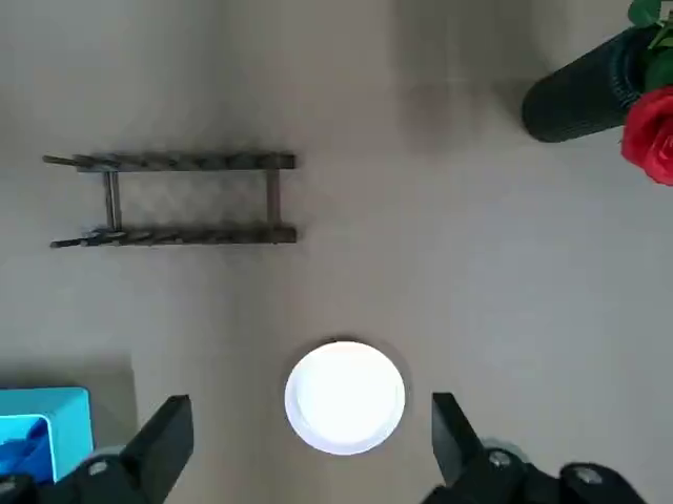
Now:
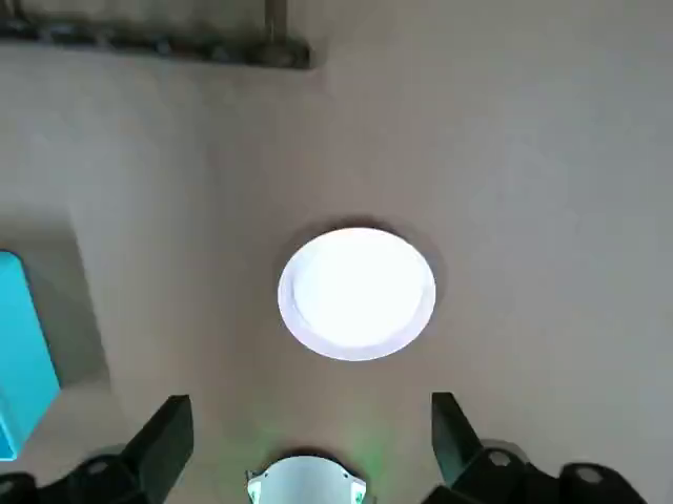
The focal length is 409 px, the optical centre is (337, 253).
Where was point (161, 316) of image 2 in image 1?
hidden
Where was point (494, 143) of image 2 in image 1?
[423, 274]
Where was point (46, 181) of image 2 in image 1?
[117, 330]
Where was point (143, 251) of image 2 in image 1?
[181, 377]
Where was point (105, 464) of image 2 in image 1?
on the gripper
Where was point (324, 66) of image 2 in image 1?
[306, 239]
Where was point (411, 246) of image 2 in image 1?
[382, 354]
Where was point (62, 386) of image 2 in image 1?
out of view
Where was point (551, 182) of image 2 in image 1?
[469, 296]
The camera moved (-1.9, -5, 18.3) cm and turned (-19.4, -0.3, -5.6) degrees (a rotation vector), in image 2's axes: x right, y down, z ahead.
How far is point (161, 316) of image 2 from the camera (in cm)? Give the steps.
Same point in image 1: hidden, so can't triangulate
Depth ≈ 51.5 cm
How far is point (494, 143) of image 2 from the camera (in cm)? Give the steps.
Same point in image 1: (423, 274)
Lens distortion: small
Corrected for the turn = (423, 274) rotated by (19.4, 0.3, 5.6) degrees = (433, 141)
Disparity in x = 433 - 494 = -61 px
Pixels from centre = 433 - 337 = 96 px
Depth = (focal length × move right - pixels from centre × move ahead) / disparity = (409 × (-1.9) - 96 × 18.3) / (-61) = (-777.1 - 1756.8) / (-61) = -2533.9 / (-61) = 41.5 cm
